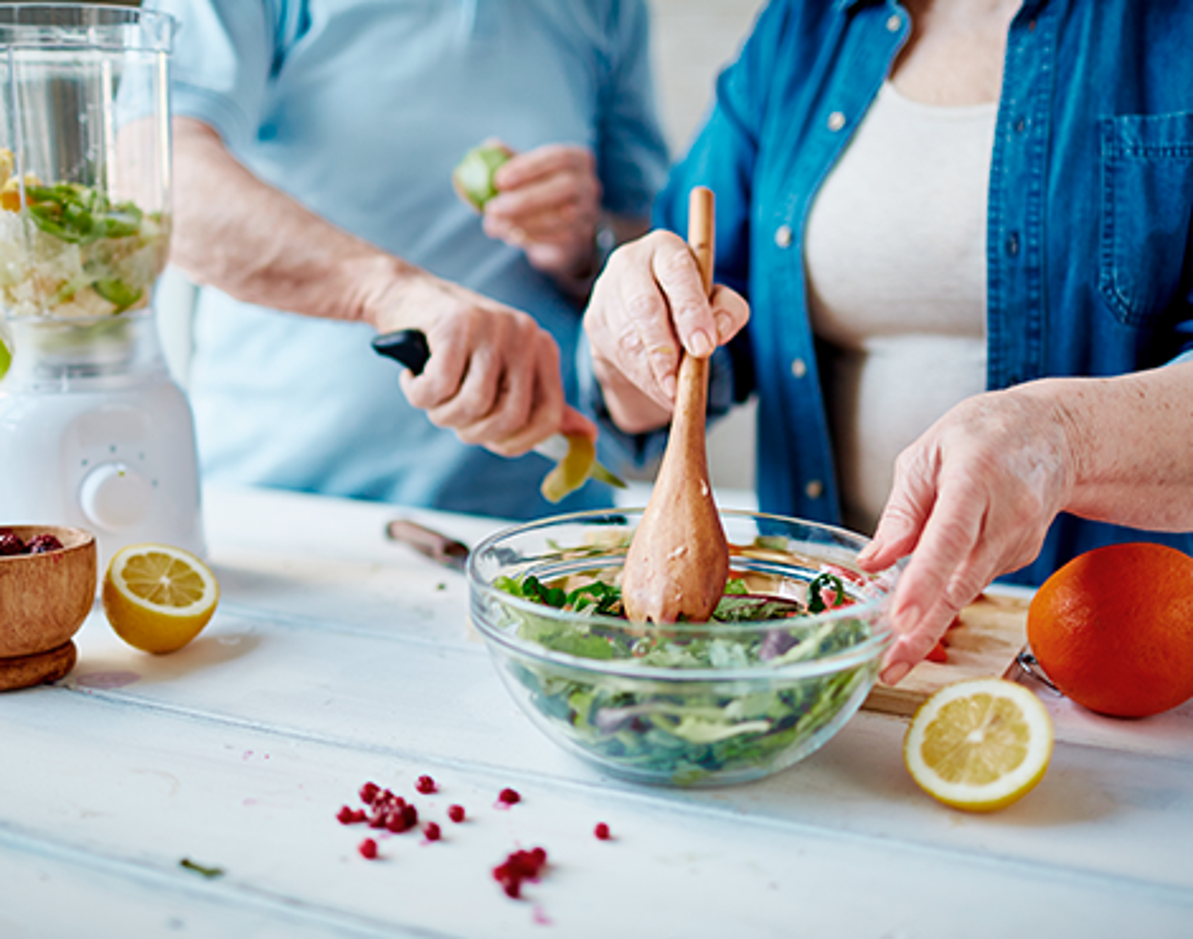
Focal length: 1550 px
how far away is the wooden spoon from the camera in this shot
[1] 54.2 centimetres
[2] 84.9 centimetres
2
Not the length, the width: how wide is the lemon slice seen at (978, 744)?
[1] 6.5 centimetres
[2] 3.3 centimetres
1
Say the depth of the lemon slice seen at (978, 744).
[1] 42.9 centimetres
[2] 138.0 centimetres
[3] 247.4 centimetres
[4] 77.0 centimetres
4
